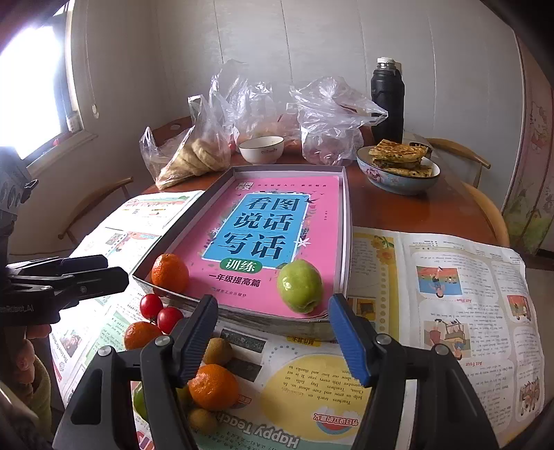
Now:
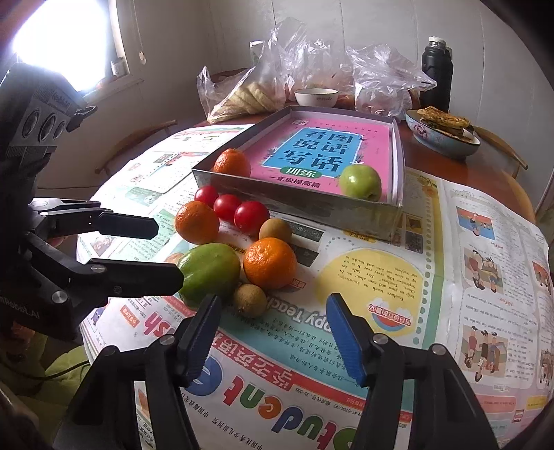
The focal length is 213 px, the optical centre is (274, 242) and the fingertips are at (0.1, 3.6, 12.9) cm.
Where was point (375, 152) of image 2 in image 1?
[323, 218]
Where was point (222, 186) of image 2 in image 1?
[162, 295]
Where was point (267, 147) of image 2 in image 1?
[208, 229]
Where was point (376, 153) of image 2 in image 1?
[324, 220]
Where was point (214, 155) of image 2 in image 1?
[152, 253]
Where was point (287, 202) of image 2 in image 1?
[226, 316]
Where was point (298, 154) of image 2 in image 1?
[239, 238]
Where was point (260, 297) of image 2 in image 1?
[209, 421]
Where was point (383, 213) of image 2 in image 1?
[322, 327]
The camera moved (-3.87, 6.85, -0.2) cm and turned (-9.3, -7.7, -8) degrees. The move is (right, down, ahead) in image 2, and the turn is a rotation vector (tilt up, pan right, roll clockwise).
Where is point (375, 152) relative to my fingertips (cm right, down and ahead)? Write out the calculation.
In image 1: (323, 218)
Lens distortion: too large to triangulate
Depth by eye ≈ 27.3 cm
Right of the camera ≈ 15.2 cm
Down from the camera ≈ -13.5 cm
Offset = (right, down, depth) − fingertips = (15.2, -13.5, 27.3) − (0.1, 3.6, 12.9) = (15.1, -17.1, 14.4) cm
Between the fingers? no
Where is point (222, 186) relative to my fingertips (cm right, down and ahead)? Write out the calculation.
In image 1: (162, 295)
Lens distortion: too large to triangulate
Depth by eye ≈ 22.1 cm
Right of the camera ≈ -5.7 cm
Down from the camera ≈ -6.1 cm
Offset = (right, down, depth) − fingertips = (-5.7, -6.1, 22.1) − (0.1, 3.6, 12.9) = (-5.8, -9.7, 9.2) cm
Between the fingers? no
